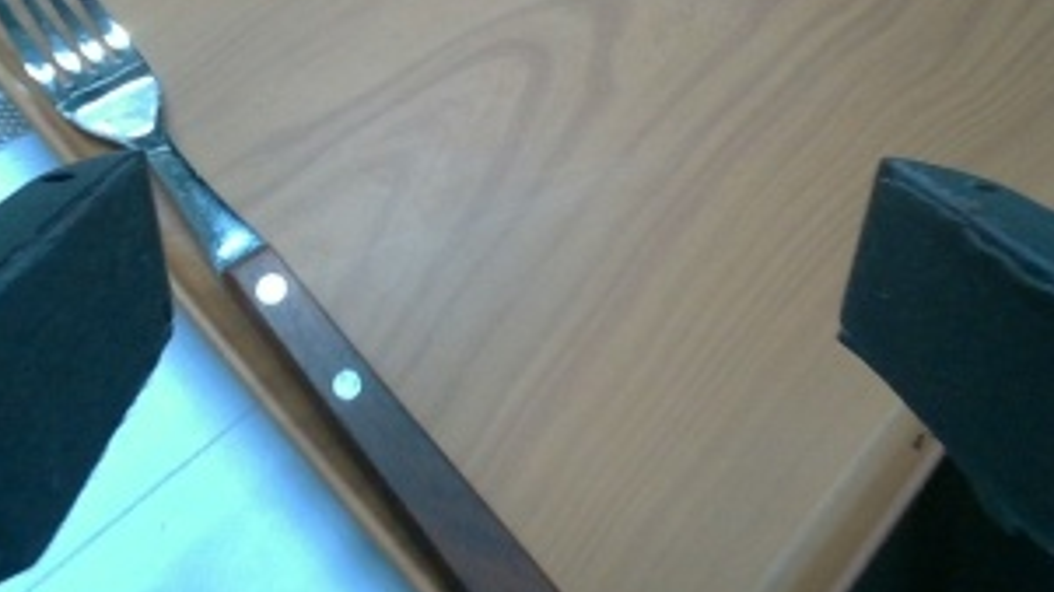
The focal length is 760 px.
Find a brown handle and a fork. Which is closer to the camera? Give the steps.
Brown handle: at (502, 590), depth ~ 14.8 cm
Fork: at (85, 68), depth ~ 18.3 cm
Compare the depths: 14.8 < 18.3
Answer: brown handle
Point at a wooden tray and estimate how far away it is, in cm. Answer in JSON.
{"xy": [551, 64], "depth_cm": 21.2}
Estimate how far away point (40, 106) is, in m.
0.18
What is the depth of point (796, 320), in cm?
19.3
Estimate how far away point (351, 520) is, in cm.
16.0
